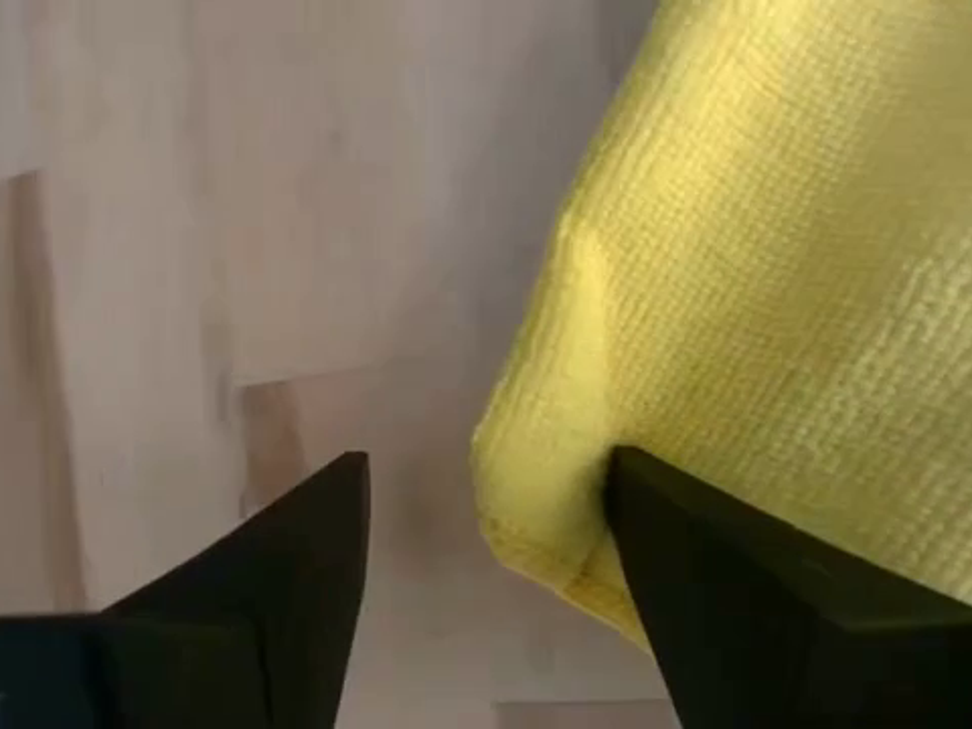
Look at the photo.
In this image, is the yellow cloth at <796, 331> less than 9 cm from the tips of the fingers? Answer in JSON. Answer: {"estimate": true}
